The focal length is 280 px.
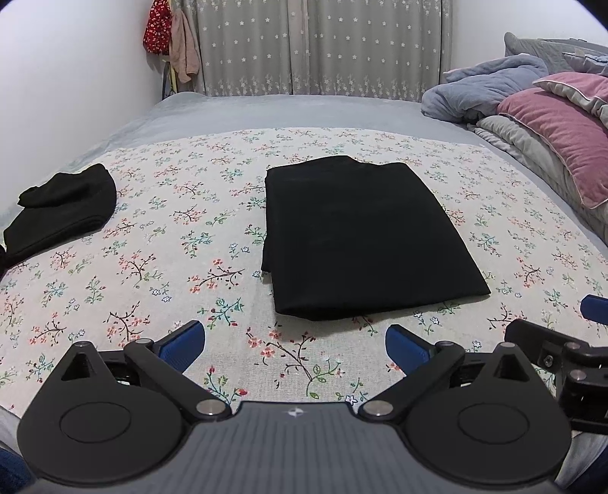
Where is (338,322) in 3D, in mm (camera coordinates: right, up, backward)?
(34, -45, -224)

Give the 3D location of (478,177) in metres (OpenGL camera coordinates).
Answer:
(0.353, 0.169, -0.448)

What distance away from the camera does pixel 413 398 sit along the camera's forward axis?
63mm

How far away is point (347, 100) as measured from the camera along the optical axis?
107.6 cm

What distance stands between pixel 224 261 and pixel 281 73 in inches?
82.60

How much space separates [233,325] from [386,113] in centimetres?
95.6

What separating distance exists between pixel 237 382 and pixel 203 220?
226 millimetres

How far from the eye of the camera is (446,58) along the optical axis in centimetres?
157.4

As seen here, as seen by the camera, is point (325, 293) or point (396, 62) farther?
point (396, 62)

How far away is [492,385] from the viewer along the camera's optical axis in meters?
0.060

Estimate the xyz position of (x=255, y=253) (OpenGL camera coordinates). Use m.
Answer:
(-0.040, 0.012, -0.291)

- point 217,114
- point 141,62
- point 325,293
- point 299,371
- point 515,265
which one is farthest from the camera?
point 141,62

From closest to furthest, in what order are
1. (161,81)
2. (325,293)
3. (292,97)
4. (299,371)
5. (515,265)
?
(299,371), (325,293), (515,265), (292,97), (161,81)

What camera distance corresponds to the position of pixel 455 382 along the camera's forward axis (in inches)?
3.33

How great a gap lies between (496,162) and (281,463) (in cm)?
75.4

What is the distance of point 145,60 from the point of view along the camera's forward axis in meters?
1.563

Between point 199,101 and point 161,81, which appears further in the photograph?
point 161,81

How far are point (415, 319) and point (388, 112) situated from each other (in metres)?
0.929

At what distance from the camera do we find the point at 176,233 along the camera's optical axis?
32.8 centimetres

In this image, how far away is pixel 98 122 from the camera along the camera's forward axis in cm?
129.5

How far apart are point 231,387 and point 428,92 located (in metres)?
1.228

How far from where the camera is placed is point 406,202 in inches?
12.96
